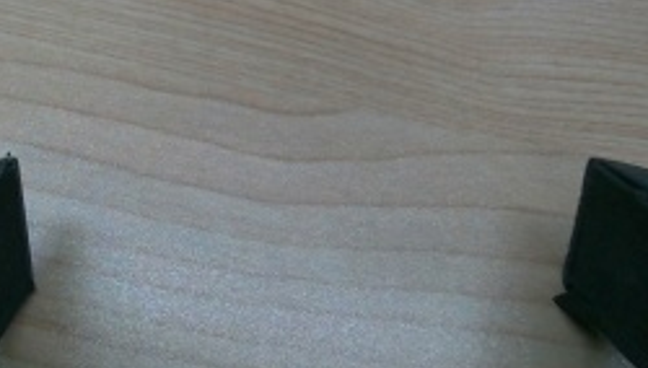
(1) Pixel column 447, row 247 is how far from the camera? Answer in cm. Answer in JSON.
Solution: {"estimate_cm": 10.5}
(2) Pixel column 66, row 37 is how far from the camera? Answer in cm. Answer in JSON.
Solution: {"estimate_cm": 11.1}
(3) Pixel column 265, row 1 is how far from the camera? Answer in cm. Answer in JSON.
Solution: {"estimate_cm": 12.1}
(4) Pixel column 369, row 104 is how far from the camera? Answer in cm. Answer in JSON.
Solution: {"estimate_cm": 11.4}
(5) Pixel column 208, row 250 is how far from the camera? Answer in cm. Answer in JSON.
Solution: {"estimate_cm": 9.8}
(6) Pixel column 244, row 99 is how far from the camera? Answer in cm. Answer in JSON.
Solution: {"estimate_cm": 11.1}
